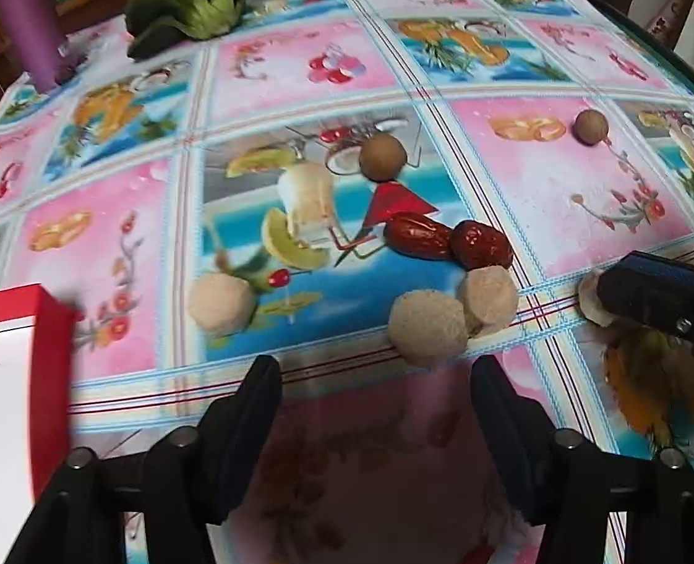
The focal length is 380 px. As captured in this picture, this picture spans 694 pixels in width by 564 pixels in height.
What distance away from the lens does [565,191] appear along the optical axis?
0.541ft

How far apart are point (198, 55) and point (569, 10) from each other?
0.408 metres

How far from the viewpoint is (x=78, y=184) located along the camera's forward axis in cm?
19.0

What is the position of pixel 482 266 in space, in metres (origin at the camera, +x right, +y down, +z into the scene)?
(0.050, -0.005, 0.134)

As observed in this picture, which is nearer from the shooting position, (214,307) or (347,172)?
(214,307)

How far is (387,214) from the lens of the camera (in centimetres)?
16.2

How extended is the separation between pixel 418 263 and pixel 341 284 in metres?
0.032

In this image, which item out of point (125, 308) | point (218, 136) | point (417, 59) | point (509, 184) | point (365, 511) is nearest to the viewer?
point (365, 511)

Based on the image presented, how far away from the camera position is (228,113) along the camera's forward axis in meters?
0.207

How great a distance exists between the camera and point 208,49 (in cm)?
26.1

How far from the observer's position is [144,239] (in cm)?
16.5

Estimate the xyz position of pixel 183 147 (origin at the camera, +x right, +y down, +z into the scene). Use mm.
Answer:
(-95, -75, 194)

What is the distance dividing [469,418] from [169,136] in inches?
8.54

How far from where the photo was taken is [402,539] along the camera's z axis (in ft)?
0.328

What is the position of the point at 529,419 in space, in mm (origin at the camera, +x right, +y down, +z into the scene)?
(43, 34, 80)

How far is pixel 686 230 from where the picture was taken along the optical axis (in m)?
0.150

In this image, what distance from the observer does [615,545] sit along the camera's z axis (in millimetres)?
86

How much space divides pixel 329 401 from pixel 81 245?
15.3 centimetres

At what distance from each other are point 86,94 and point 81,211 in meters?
0.170

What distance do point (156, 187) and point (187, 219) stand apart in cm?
3.4

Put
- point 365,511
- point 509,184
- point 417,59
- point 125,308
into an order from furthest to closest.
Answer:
1. point 417,59
2. point 509,184
3. point 125,308
4. point 365,511

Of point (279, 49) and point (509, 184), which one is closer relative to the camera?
point (509, 184)

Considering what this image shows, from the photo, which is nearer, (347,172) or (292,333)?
(292,333)
